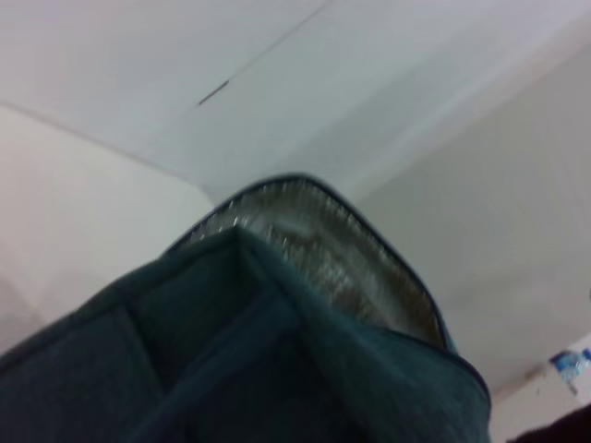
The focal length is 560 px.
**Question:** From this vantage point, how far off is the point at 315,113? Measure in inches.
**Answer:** about 33.5 in

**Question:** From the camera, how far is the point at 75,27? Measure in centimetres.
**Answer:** about 43.5 cm

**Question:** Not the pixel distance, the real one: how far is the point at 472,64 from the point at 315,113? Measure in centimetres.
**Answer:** about 39.8 cm

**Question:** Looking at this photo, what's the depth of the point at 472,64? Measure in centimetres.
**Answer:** about 107.0 cm

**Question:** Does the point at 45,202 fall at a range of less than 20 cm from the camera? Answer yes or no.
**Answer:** no

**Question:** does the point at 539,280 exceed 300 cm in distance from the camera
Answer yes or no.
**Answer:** no

